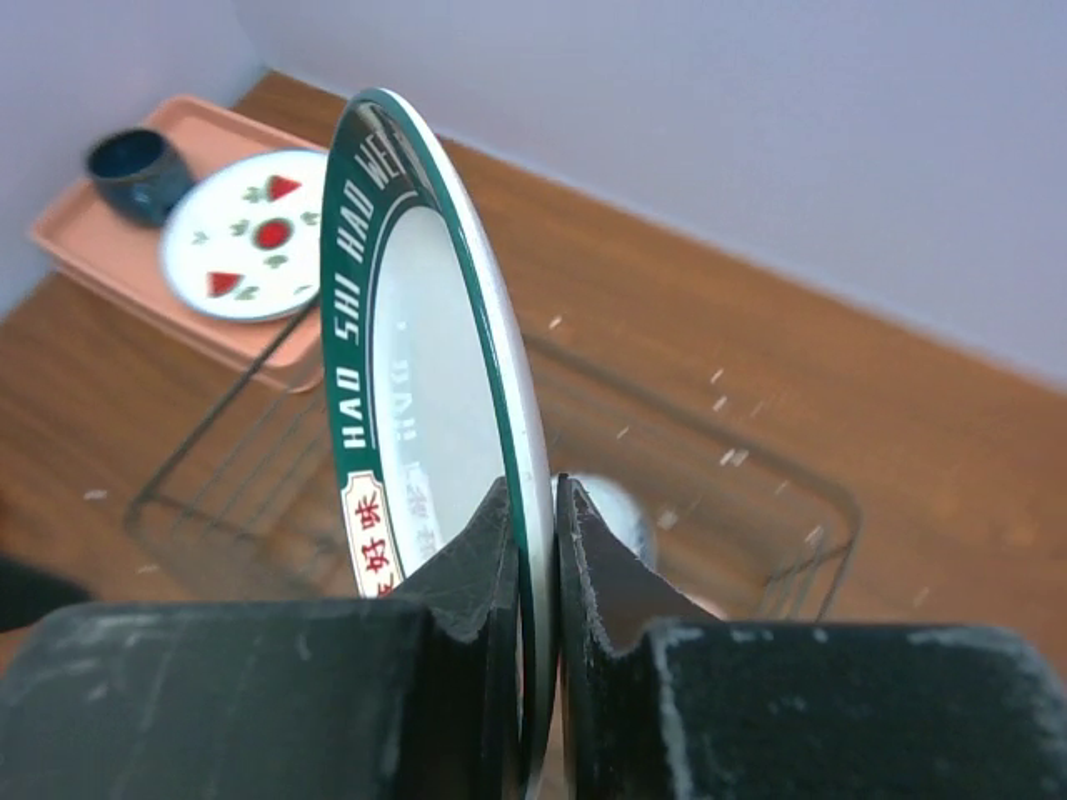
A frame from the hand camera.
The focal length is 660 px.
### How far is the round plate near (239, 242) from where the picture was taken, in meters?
0.623 meters

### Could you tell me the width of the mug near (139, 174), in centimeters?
9.0 centimeters

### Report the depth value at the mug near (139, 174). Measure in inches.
23.3 inches

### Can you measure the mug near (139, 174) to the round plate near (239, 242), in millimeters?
100 millimeters

